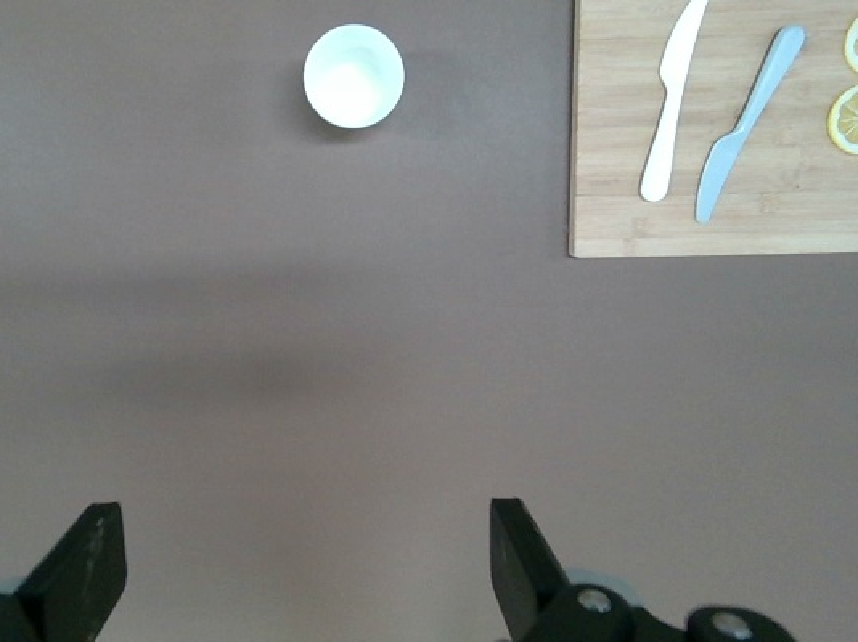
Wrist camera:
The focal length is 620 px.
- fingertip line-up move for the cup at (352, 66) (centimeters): right: 1.8 / up: 19.1
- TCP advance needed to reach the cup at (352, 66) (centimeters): 34.0
